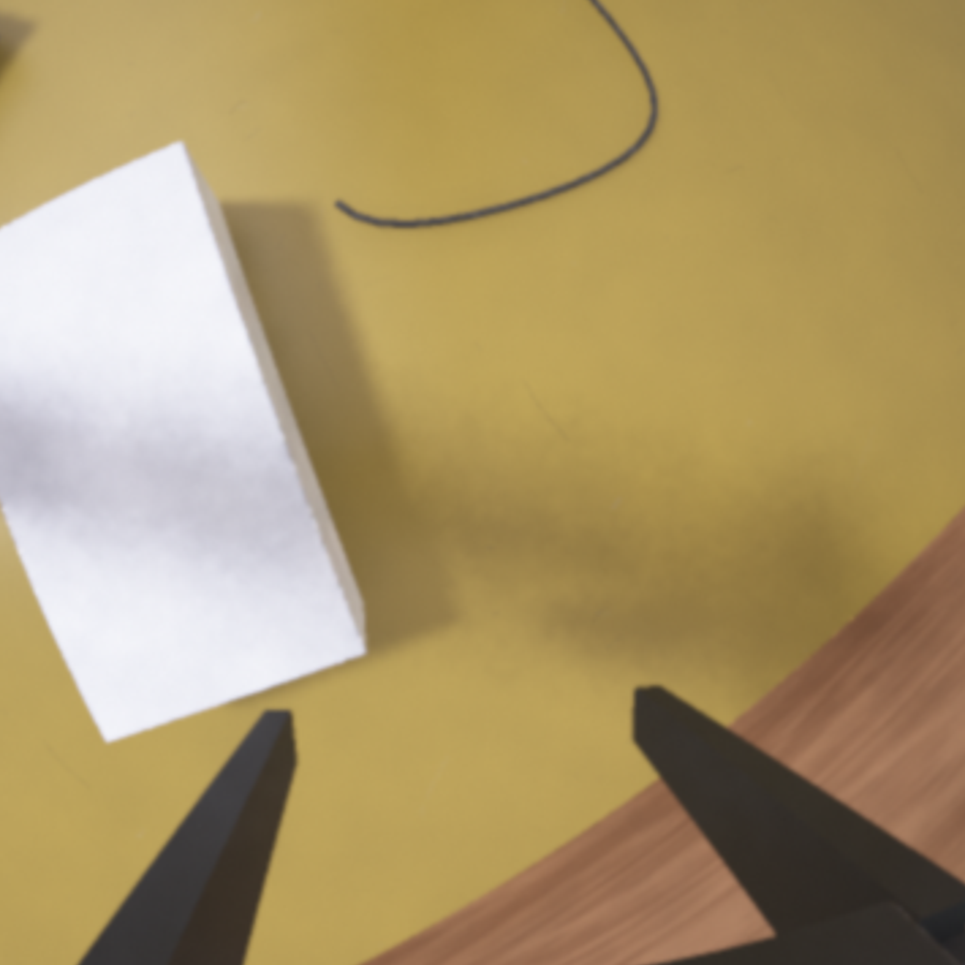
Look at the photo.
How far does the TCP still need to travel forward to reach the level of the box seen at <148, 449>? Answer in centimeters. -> 8.6
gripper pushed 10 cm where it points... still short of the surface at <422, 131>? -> Yes.
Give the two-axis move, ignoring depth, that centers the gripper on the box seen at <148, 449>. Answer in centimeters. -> left 10.9, up 7.1
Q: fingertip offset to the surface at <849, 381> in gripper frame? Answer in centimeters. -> right 24.9, up 12.3, forward 18.1
